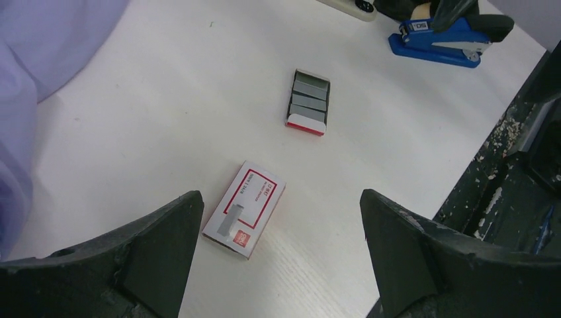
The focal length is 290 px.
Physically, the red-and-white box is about 2.7 inches in length.
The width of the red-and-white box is 1.5 inches.
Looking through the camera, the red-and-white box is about 8.3 inches away.
